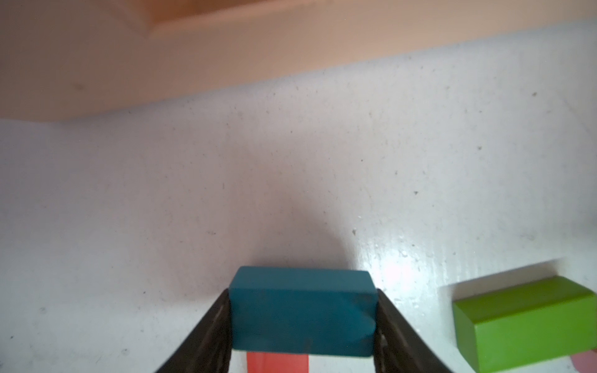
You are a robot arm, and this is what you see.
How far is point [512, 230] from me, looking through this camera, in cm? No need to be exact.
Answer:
10 cm.
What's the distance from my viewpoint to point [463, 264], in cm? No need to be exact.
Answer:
11 cm.
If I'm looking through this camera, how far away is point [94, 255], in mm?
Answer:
103 mm.
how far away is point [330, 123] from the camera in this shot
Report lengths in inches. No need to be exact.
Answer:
4 in.
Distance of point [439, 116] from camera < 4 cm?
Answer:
No.
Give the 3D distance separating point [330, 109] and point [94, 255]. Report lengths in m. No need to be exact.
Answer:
0.13 m.
